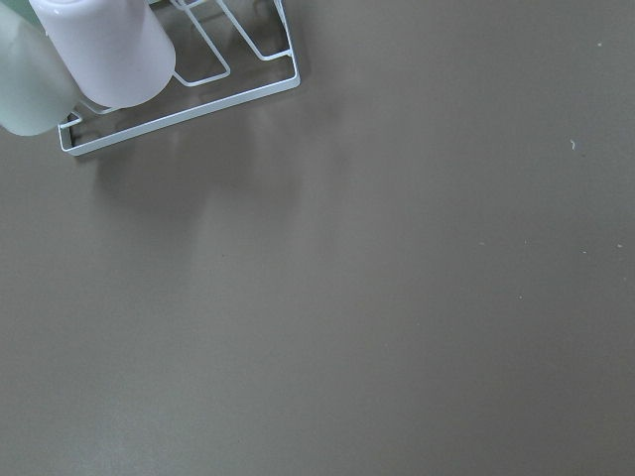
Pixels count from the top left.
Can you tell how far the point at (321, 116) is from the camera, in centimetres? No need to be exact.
Around 40 cm.

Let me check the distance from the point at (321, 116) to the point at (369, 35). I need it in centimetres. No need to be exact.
Around 8 cm, point to point.

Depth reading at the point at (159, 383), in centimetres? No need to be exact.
39 cm or so.

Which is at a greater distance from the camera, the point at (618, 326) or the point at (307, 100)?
The point at (307, 100), by depth.

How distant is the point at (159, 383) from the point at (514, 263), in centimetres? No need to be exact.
Close to 31 cm.

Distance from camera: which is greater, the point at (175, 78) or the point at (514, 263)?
Farther: the point at (175, 78)

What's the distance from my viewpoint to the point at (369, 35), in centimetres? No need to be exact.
Somewhere near 40 cm.

